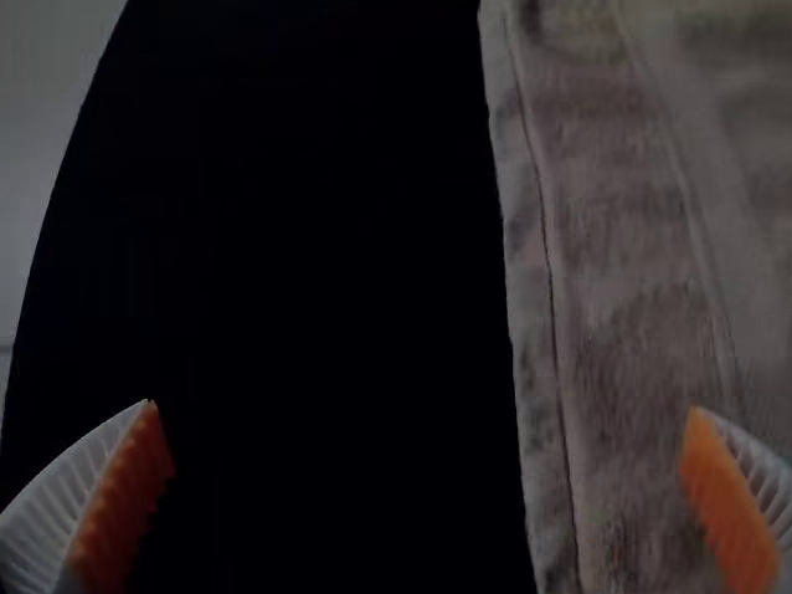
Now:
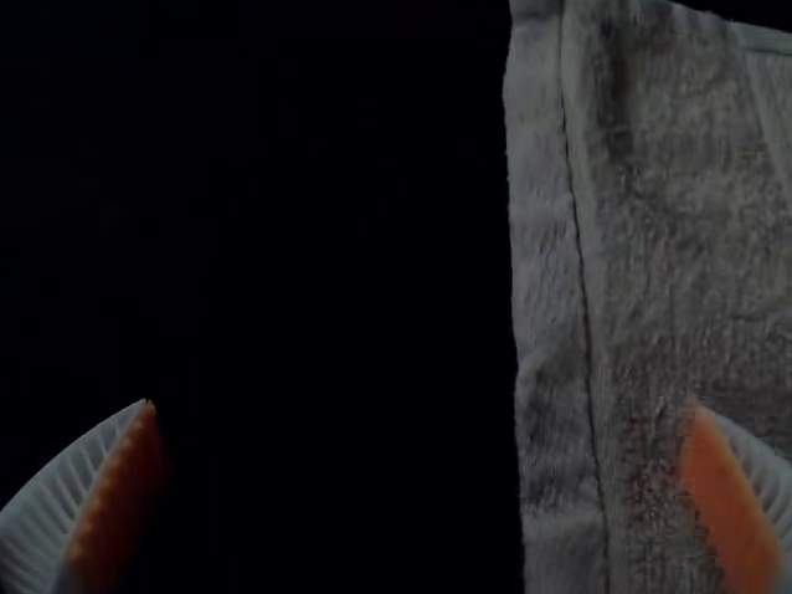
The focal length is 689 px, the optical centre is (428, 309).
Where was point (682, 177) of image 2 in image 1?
[564, 56]
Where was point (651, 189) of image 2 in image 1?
[548, 62]
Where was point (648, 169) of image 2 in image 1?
[546, 55]
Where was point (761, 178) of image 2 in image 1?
[611, 51]
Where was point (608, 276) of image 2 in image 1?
[527, 97]
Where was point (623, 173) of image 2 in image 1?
[533, 58]
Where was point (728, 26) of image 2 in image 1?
out of view
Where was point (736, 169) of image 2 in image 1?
[596, 49]
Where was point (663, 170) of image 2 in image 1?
[554, 54]
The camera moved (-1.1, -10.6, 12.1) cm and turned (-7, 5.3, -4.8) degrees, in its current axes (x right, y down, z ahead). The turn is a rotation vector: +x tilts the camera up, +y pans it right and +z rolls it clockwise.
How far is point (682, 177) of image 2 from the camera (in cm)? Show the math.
Same point in image 1: (564, 56)
Lens distortion: too large to triangulate
Estimated depth ≈ 13.4 cm
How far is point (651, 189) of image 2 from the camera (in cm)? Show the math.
Same point in image 1: (548, 62)
Lens distortion: too large to triangulate
Estimated depth ≈ 13.4 cm
